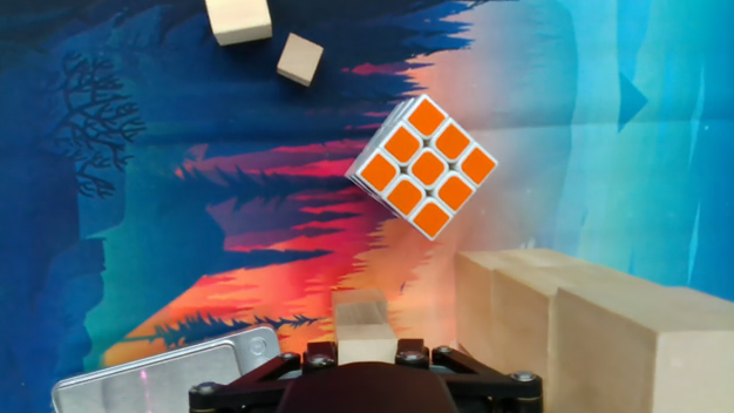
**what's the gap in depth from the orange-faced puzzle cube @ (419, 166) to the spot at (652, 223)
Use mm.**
84 mm

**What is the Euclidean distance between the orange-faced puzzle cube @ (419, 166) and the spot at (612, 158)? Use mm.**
155 mm

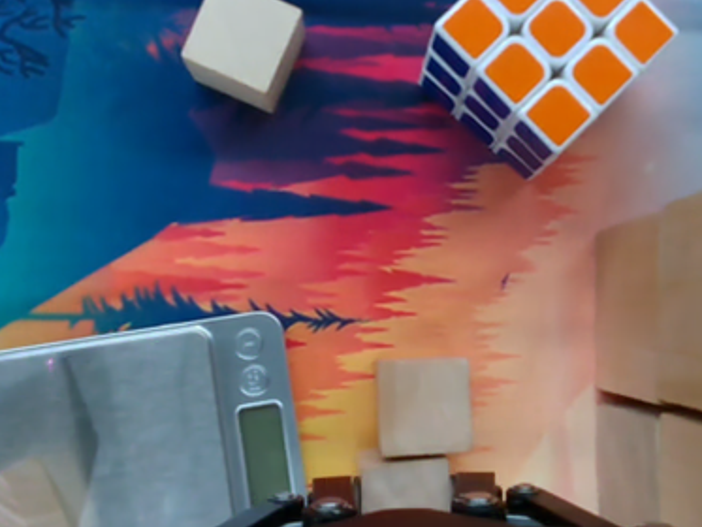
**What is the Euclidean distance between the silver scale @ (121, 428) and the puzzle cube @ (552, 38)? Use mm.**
188 mm

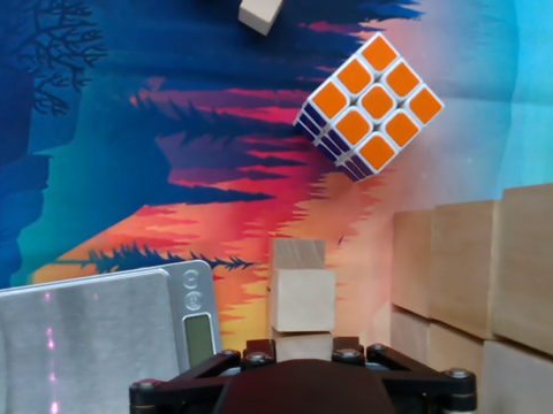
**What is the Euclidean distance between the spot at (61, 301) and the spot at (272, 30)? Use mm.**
202 mm

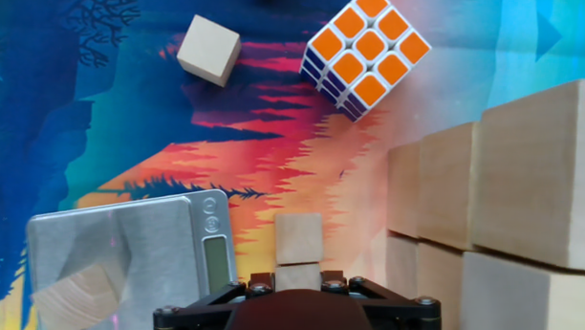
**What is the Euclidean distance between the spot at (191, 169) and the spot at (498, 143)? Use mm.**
199 mm

